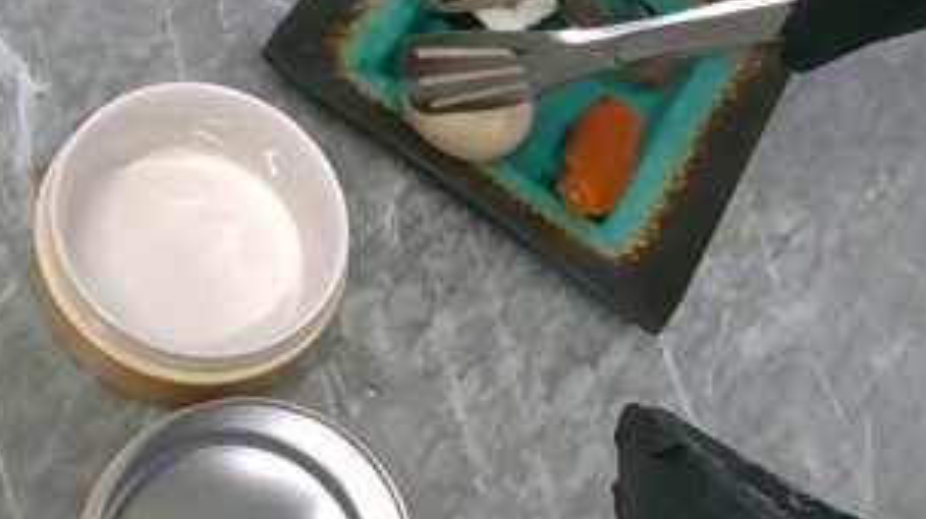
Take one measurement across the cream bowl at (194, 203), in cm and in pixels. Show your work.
Physical size ~ 10.8 cm
Opposite edges: (50, 224), (346, 224)
Size in pixels = 346 - 50 = 296 px
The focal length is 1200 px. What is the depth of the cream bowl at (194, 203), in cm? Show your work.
Distance = focal length * physical size / size in pixels = 1200 * 10.8 / 296 = 43.8 cm
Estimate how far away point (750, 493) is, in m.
0.11
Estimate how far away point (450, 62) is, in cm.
48.3
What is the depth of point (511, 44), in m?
0.48
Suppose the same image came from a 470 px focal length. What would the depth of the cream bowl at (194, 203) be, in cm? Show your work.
Distance = focal length * physical size / size in pixels = 470 * 10.8 / 296 = 17.1 cm
